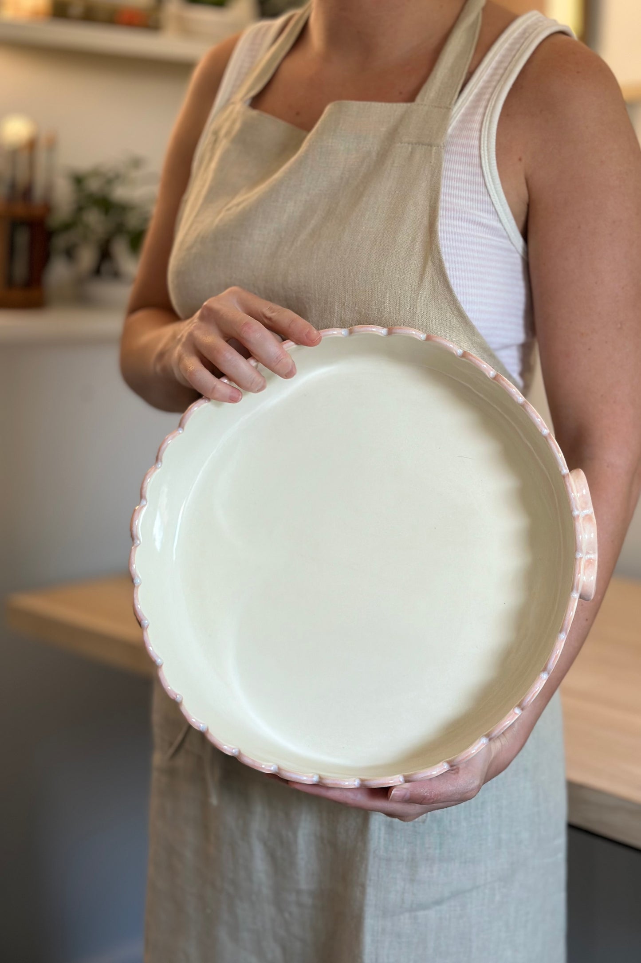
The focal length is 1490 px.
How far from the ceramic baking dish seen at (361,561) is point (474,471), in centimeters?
~9.9 centimeters
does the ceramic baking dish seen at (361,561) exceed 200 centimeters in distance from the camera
no
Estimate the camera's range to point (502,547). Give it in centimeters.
~97.0 centimeters
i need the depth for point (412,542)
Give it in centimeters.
~98.9 centimeters
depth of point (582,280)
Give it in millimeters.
~989 millimeters
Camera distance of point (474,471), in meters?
~0.974 meters
